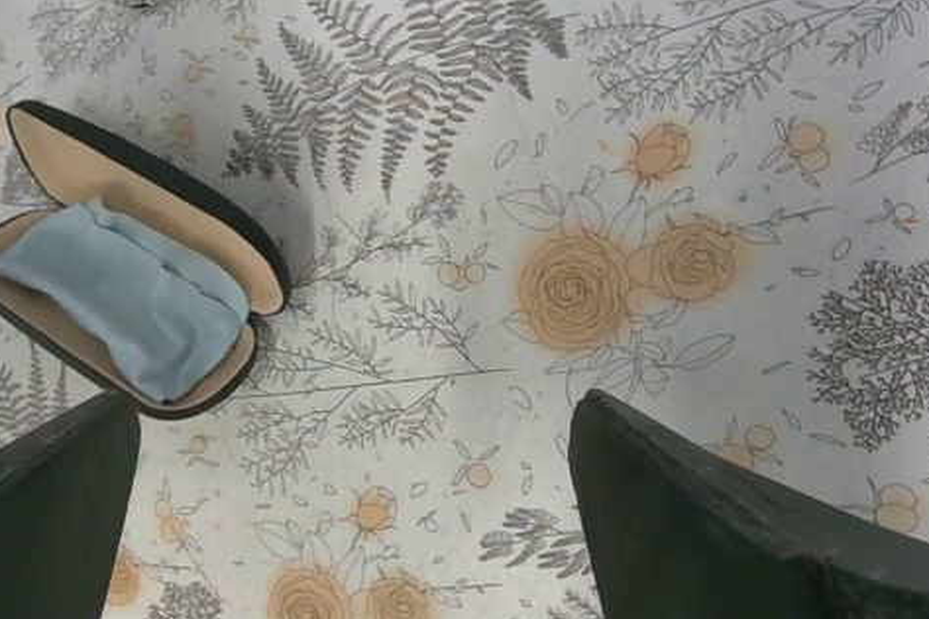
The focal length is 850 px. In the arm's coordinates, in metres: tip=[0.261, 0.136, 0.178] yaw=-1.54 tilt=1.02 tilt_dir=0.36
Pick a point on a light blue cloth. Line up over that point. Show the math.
Light blue cloth: at (146, 295)
Where the gripper would land: (587, 382)
Offset right in the image ≈ -0.186 m
Offset up in the image ≈ 0.039 m
Image right, in the arm's axes = (cos(yaw), sin(yaw)) = (cos(-1.54), sin(-1.54)) = (0.031, -1.000)
Image up, in the arm's axes = (-sin(yaw), cos(yaw)) = (1.000, 0.031)
Move = offset right × image right + offset up × image up = -0.186 × (0.031, -1.000) + 0.039 × (1.000, 0.031) = (0.033, 0.187) m
Target = tip + move = (0.261, 0.136) + (0.033, 0.187) = (0.294, 0.323) m
Length of the move = √(0.033² + 0.187²) = 0.190 m
Already lined up (within 0.02 m)? 0.190 ≥ 0.02, so no
